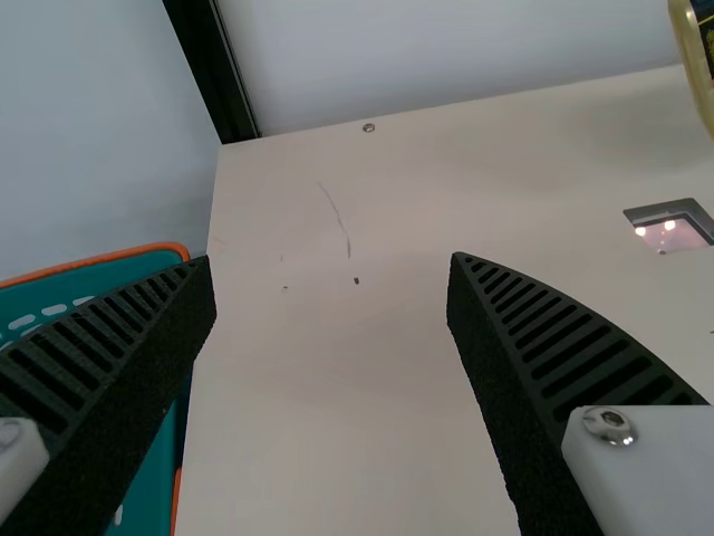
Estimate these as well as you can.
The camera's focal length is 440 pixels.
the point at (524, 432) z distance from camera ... 3 in
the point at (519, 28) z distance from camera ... 19 in
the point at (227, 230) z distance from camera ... 16 in
